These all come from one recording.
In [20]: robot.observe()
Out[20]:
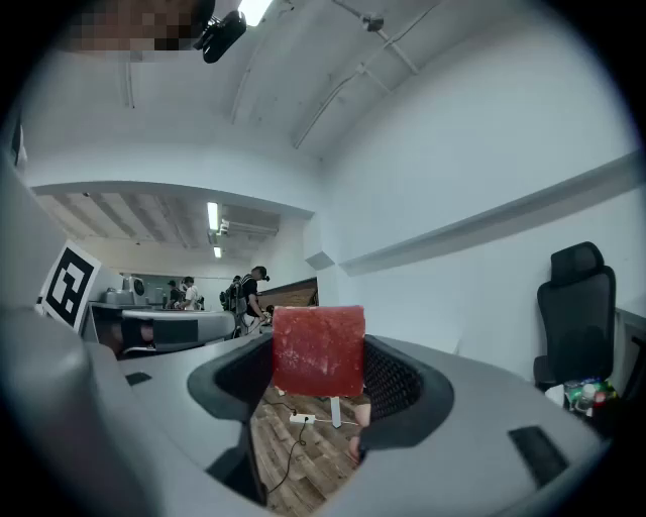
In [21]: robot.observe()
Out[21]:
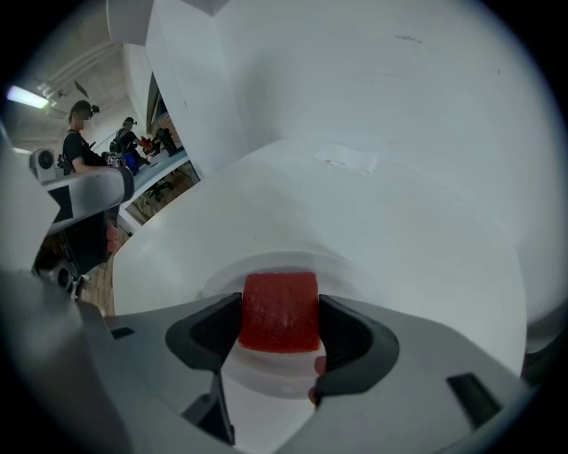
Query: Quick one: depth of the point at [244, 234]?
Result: 0.6 feet
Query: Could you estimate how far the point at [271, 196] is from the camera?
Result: 0.7 feet
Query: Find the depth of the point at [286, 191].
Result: 0.8 feet
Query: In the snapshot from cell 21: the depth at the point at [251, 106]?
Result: 1.2 feet
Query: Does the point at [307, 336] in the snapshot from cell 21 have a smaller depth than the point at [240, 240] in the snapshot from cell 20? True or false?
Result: True
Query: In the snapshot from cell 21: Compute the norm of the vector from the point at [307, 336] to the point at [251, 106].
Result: 2.0 feet
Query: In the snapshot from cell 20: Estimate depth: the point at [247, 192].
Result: 4.5 feet
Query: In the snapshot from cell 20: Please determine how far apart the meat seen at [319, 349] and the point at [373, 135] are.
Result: 6.0 feet
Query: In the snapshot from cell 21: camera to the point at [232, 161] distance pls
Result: 1.8 feet
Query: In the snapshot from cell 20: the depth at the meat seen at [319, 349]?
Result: 0.3 feet
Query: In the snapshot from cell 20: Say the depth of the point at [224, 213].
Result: 10.1 feet
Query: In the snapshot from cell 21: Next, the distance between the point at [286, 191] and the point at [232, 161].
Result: 1.5 feet
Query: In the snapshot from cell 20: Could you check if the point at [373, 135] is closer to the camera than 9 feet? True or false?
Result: True
